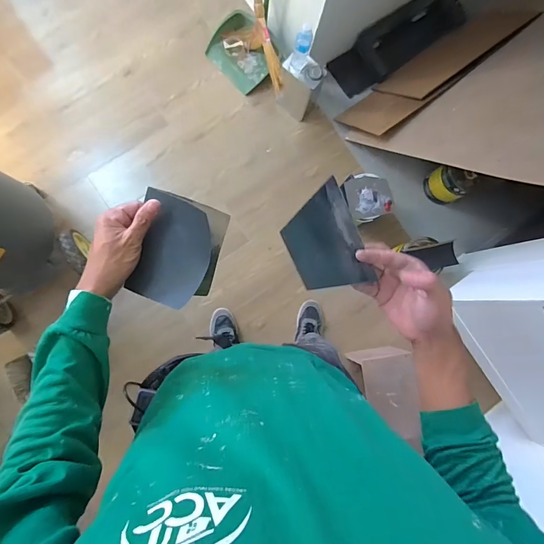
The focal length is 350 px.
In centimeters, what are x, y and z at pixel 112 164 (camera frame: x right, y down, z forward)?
(-65.6, -44.0, 145.0)

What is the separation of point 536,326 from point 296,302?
2.685ft

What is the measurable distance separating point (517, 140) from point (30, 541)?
1.535 meters

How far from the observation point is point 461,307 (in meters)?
1.197

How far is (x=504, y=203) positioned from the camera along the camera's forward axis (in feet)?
4.299

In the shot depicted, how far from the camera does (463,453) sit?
0.428 metres

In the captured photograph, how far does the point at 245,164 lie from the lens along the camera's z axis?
148.6 cm

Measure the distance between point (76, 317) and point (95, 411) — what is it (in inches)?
4.39

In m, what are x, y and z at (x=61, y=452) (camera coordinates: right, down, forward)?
(-0.219, 0.188, 0.368)

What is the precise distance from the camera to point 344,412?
16.15 inches

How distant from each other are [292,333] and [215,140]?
0.872 m

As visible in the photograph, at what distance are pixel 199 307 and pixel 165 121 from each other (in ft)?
2.580

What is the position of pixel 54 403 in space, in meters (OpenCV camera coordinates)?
(-0.239, 0.145, 0.388)

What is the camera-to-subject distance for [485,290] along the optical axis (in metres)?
1.293

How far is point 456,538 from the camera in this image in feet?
0.763

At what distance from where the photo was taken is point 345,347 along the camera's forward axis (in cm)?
147.6

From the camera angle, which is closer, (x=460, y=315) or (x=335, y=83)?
(x=460, y=315)

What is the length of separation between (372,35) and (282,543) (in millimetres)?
1742

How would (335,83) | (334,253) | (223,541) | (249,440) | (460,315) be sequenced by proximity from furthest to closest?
(335,83), (460,315), (334,253), (249,440), (223,541)

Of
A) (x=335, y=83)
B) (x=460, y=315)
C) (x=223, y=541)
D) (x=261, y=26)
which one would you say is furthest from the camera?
(x=335, y=83)

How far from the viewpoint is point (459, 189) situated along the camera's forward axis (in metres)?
1.383

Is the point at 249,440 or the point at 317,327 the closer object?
the point at 249,440
